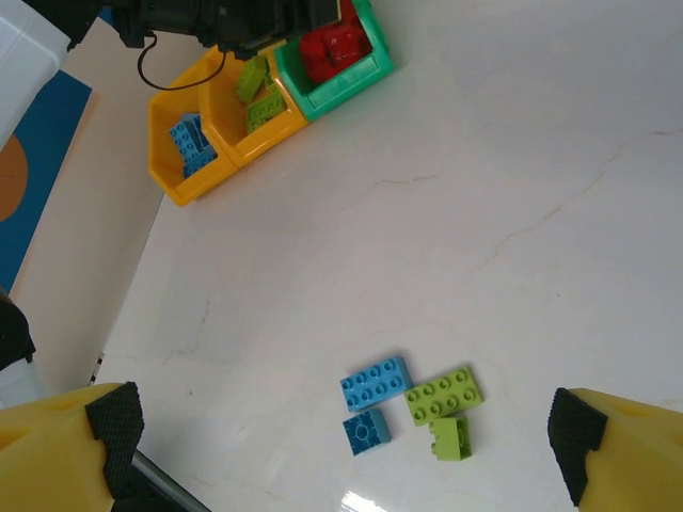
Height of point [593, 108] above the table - 0.0 in
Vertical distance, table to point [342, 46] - 1.3 in
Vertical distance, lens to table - 15.0 in
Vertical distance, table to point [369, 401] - 0.8 in
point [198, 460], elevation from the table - 0.0 in
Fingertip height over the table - 11.7 in
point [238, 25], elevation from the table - 7.4 in
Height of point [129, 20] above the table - 10.2 in
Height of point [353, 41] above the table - 1.3 in
